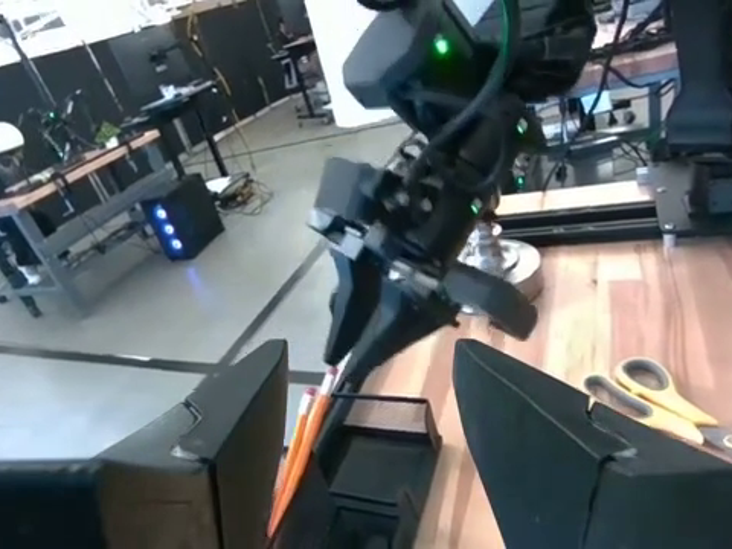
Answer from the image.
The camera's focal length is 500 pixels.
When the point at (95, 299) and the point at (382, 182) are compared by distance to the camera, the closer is the point at (382, 182).
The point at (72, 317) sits 3.14 m from the camera.
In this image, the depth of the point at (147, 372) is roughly 2.33 m.
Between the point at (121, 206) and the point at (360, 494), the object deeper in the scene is the point at (121, 206).
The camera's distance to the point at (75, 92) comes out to 3.63 m.
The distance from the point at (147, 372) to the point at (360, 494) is 2.19 m.
